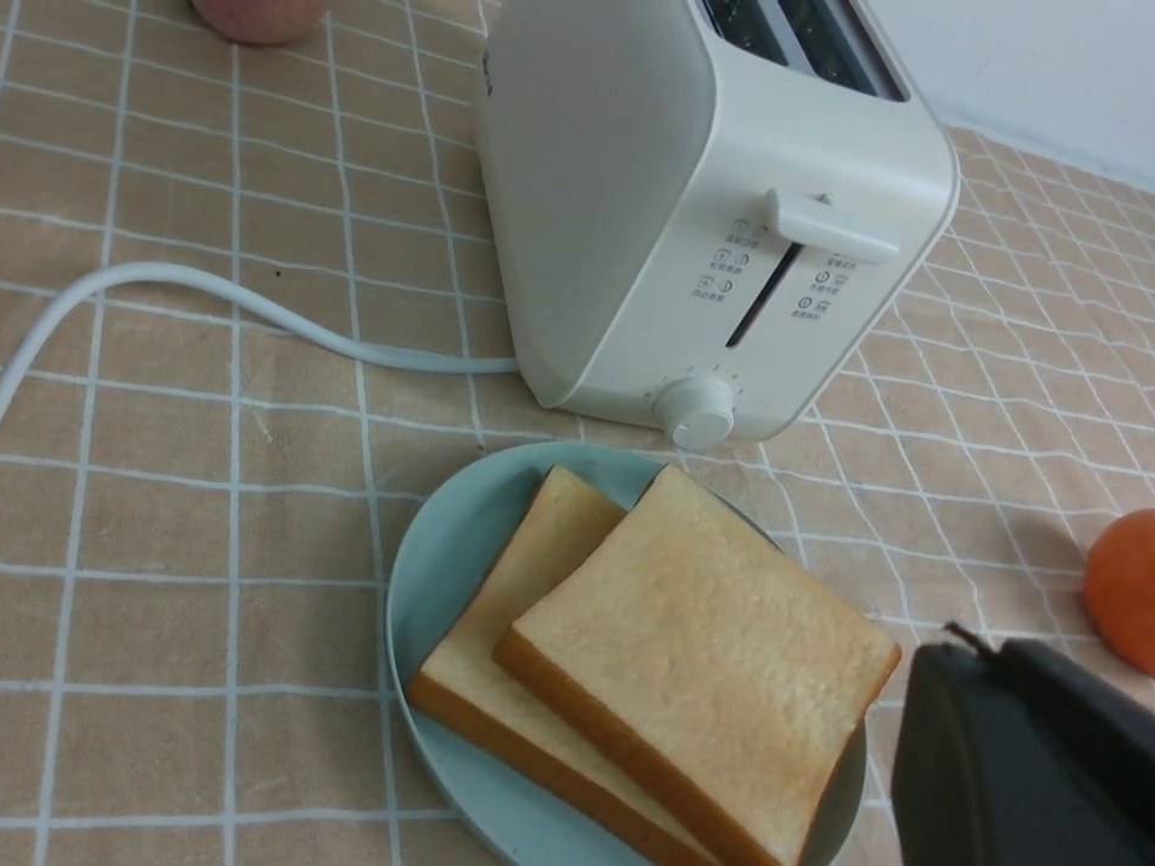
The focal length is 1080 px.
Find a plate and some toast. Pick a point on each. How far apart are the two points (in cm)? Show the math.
Plate: pixel (528, 825), depth ~ 33.9 cm
Toast: pixel (704, 659), depth ~ 36.1 cm
Offset in the image plane ~ 7.4 cm
Depth offset = 36.1 - 33.9 = 2.2 cm
Total distance = sqrt(offset in the image plane**2 + depth offset**2) = sqrt(7.4**2 + 2.2**2) = 7.7 cm
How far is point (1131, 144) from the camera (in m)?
0.932
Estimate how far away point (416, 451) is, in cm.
41.5
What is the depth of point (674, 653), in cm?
35.8
